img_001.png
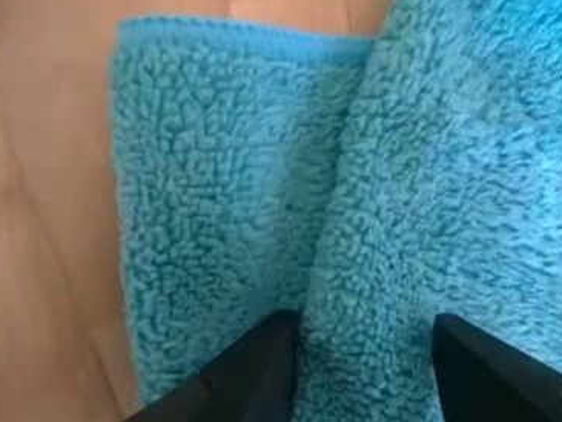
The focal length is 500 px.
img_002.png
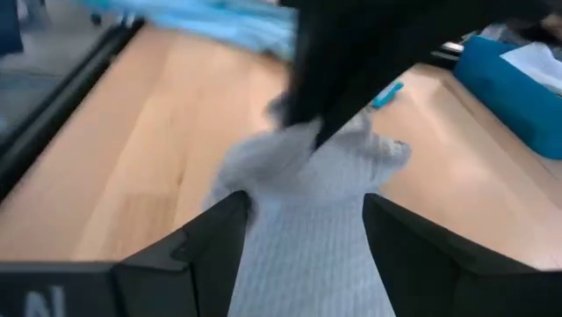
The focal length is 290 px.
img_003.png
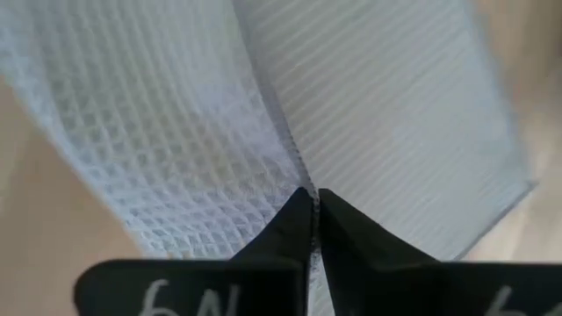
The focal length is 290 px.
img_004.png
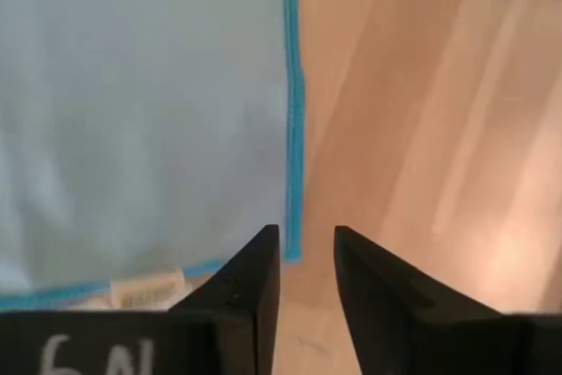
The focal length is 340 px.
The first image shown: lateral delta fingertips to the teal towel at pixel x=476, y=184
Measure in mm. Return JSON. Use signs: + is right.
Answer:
{"right_mm": 25}
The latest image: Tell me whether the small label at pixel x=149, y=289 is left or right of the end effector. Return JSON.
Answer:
{"estimate": "left"}
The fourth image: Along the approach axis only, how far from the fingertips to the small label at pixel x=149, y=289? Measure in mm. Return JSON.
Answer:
{"estimate_mm": 8}
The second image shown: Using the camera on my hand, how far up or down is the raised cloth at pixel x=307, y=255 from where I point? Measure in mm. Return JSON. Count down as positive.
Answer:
{"down_mm": 67}
